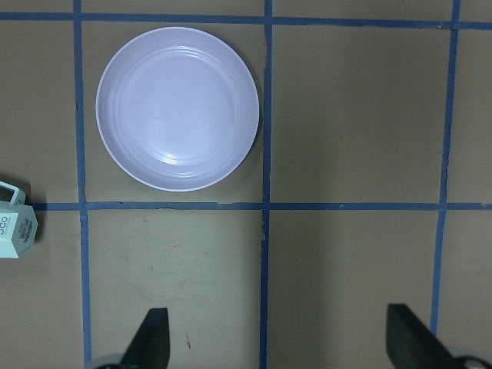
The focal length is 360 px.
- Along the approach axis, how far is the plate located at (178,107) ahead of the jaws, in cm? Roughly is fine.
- 31 centimeters.
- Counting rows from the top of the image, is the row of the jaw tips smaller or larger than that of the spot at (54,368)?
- Smaller.
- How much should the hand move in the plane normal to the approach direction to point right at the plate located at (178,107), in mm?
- Left: 104 millimeters, up: 124 millimeters.
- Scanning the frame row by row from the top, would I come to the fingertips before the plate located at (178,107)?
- No.
